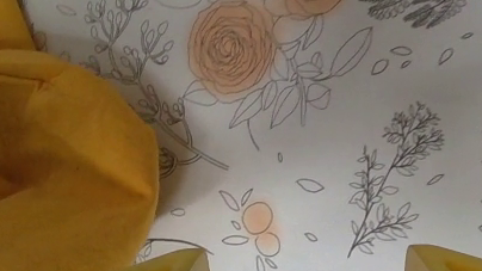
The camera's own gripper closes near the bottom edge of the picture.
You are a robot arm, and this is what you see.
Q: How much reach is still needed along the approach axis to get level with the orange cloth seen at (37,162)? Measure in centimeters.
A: Approx. 8.2 cm
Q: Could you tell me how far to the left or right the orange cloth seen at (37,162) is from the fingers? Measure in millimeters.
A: Left: 103 mm
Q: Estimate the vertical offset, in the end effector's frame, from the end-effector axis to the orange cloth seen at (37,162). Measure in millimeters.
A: Down: 30 mm
